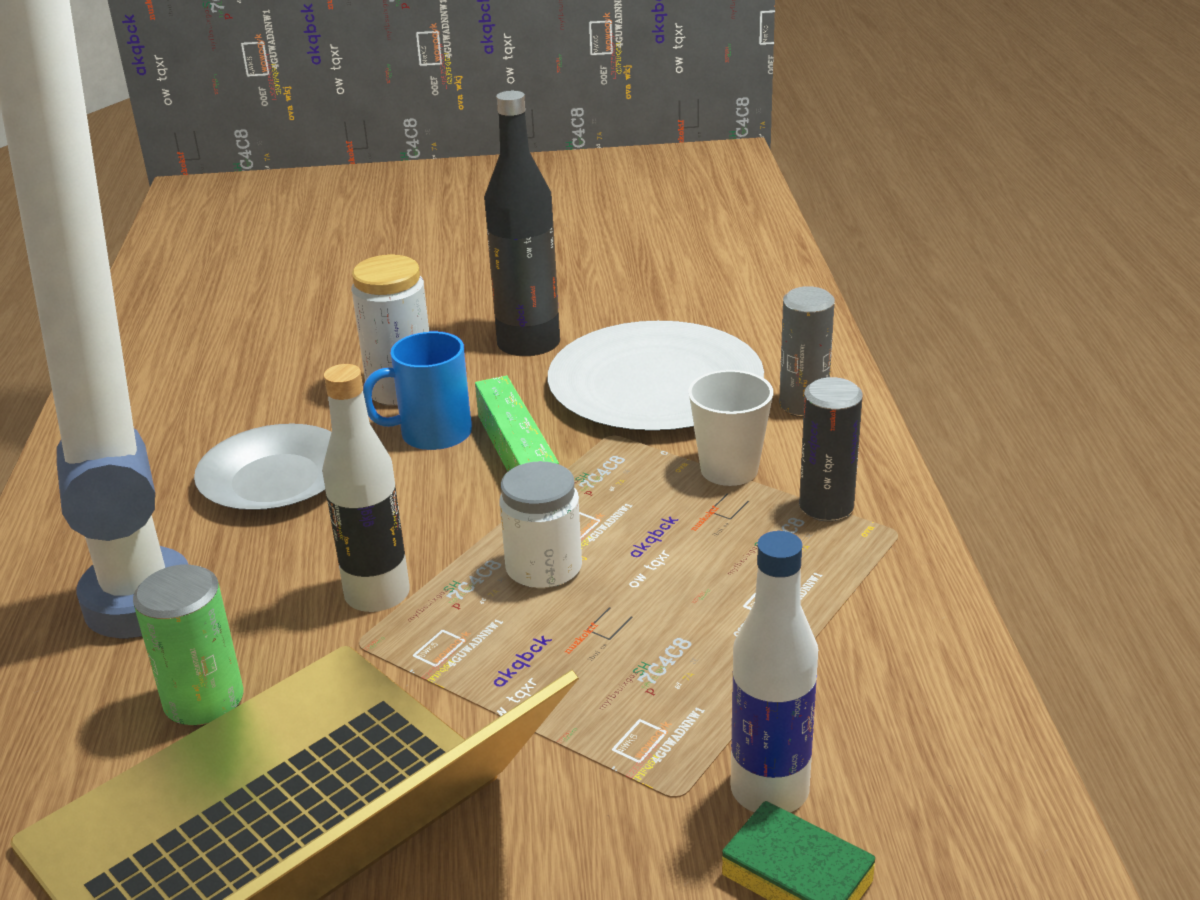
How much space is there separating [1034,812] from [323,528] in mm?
706

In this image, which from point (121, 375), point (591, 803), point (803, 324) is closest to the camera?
point (591, 803)

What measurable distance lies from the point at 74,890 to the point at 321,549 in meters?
0.423

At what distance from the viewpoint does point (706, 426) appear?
1.367 m

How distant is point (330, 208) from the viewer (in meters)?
2.033

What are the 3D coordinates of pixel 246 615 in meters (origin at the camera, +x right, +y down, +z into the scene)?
(-0.319, 0.149, 1.267)

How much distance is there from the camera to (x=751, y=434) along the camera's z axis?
136.8 centimetres

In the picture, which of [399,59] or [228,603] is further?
[399,59]

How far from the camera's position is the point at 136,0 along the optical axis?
201.6 centimetres

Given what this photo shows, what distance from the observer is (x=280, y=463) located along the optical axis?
1466mm

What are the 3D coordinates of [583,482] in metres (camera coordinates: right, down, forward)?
(-0.017, 0.033, 1.420)

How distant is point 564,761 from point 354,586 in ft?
0.894

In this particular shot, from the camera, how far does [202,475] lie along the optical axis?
1428 millimetres

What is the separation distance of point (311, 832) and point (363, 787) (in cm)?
5.4

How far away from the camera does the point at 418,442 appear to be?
4.867 feet

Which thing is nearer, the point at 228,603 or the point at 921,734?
the point at 921,734

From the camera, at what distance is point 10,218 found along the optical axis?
146.40 inches
